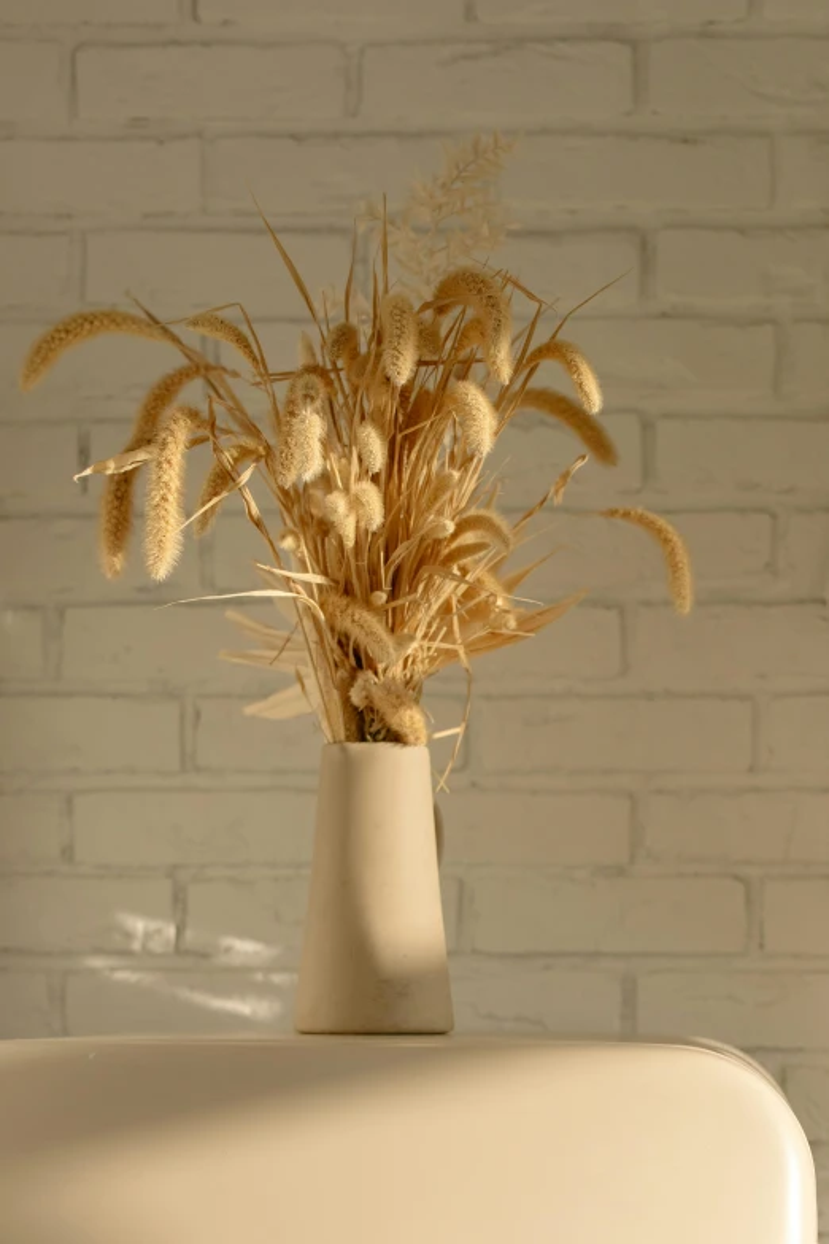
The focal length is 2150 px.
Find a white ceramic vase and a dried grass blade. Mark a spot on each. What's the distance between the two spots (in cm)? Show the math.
White ceramic vase: pixel (375, 900), depth ≈ 150.1 cm
Dried grass blade: pixel (289, 267), depth ≈ 152.1 cm
Gap in the image plane ≈ 44.8 cm
Depth gap = 152.1 - 150.1 = 2.0 cm
Distance = sqrt(gap in the image plane^2 + depth gap^2) = sqrt(44.8^2 + 2.0^2) = 44.8 cm
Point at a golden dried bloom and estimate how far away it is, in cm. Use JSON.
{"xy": [165, 494], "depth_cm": 139.1}
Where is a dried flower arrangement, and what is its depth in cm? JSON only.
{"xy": [369, 464], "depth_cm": 144.2}
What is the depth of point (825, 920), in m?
1.826
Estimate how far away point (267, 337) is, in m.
1.868
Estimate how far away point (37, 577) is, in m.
1.864
